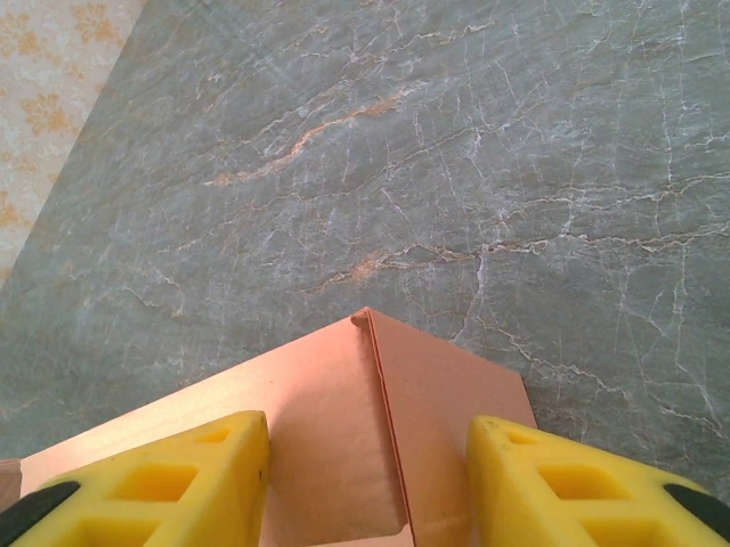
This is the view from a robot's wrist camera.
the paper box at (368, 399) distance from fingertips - 0.6 in.
